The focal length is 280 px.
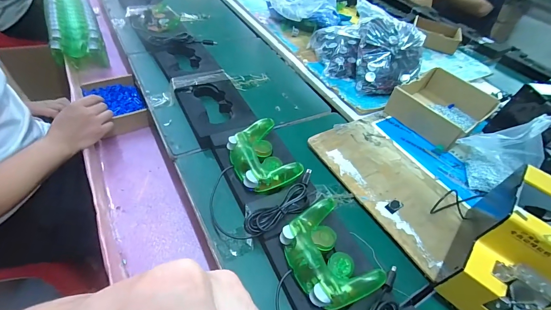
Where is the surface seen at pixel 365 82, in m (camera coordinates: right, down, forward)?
(0.230, -0.186, 0.724)

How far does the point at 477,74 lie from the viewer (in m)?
0.93

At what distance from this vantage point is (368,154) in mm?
594

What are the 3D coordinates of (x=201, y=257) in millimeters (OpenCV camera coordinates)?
(-134, 185, 513)

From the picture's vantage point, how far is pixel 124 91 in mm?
768

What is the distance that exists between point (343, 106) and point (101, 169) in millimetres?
574

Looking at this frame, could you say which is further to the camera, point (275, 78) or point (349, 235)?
point (275, 78)

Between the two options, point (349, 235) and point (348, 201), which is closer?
point (349, 235)

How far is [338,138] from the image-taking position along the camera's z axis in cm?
61.2

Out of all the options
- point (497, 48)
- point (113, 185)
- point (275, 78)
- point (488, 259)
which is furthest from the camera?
point (497, 48)

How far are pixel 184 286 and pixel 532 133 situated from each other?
62.3 cm

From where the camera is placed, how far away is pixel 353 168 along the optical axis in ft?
1.83

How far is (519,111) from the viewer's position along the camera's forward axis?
59.4 cm

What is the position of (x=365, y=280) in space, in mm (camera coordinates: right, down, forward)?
(114, 160, 360)

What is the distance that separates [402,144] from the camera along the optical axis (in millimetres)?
631

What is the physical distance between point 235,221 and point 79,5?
97.2 centimetres

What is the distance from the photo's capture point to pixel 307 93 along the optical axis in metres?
0.75

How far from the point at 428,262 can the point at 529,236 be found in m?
0.14

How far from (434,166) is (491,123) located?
0.649 feet

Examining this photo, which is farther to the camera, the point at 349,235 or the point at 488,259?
the point at 349,235

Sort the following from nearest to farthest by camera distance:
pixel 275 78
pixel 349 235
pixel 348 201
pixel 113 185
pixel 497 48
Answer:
pixel 349 235, pixel 348 201, pixel 113 185, pixel 275 78, pixel 497 48

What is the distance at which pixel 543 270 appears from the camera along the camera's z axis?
0.35 meters

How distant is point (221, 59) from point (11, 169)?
0.54 m
